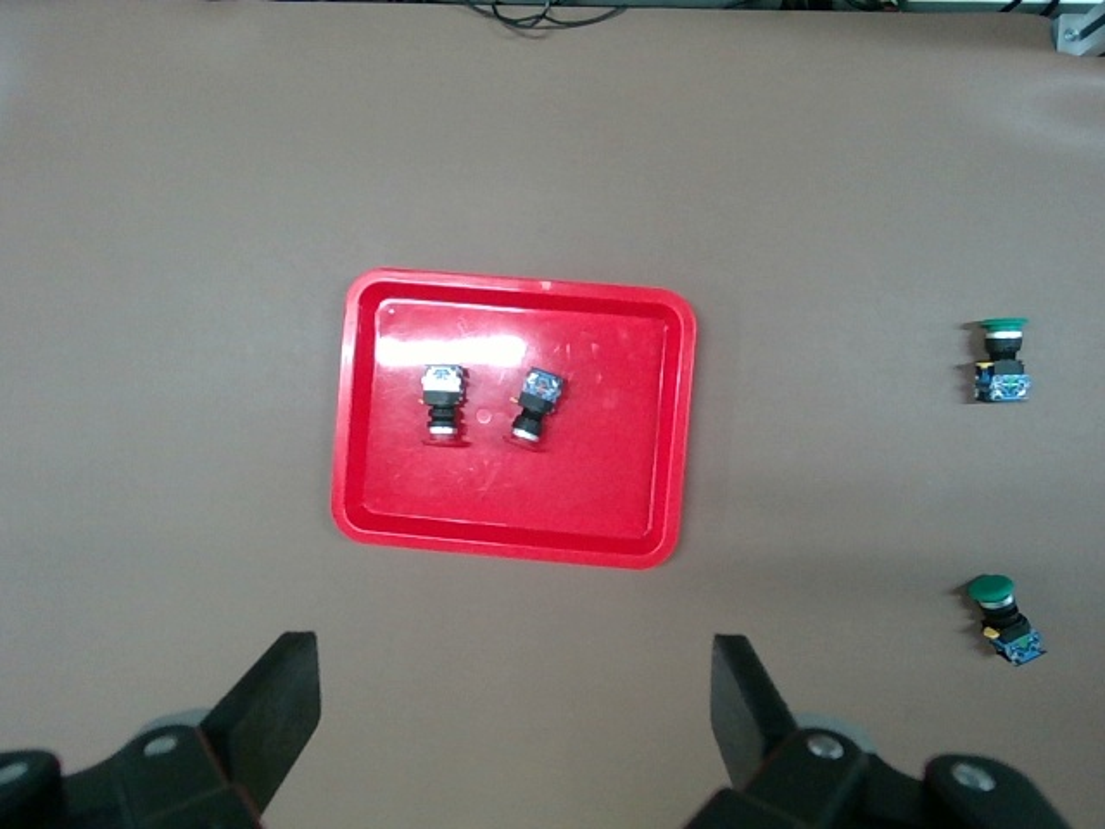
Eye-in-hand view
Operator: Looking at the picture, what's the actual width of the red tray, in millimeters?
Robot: It's about 332 millimetres across.
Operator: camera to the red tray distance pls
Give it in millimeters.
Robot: Roughly 662 millimetres from the viewpoint.
